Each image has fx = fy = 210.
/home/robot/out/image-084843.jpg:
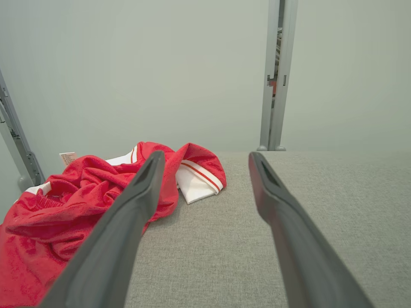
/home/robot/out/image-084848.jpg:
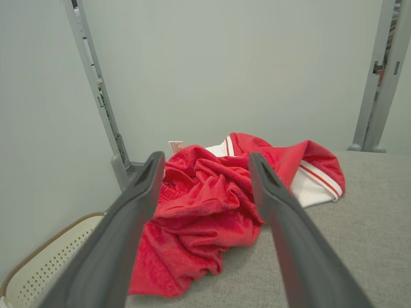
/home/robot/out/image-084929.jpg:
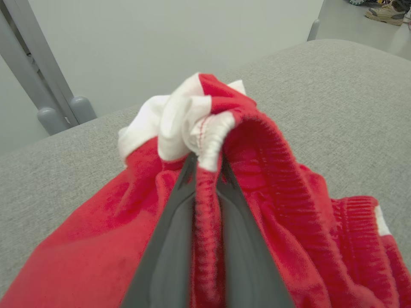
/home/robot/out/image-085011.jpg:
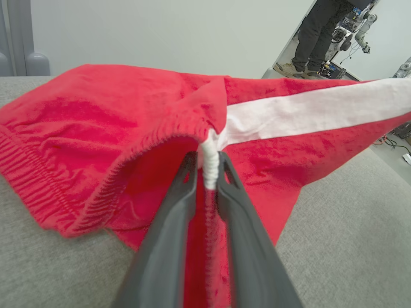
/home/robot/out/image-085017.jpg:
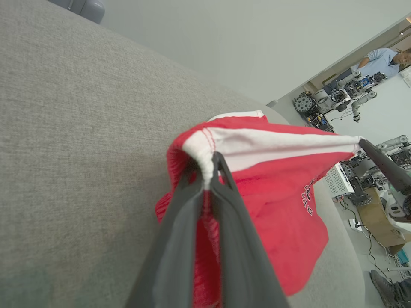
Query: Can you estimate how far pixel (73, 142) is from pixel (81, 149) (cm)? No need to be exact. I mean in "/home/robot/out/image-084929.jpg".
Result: 2 cm
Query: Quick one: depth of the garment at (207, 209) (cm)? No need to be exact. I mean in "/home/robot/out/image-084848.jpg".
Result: 20 cm
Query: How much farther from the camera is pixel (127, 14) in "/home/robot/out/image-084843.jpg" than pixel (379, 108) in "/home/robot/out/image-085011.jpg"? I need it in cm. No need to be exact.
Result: 46 cm
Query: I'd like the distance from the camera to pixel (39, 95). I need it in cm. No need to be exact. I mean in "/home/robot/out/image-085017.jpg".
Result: 13 cm
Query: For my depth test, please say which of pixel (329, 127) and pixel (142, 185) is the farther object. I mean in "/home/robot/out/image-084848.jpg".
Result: Pixel (329, 127)
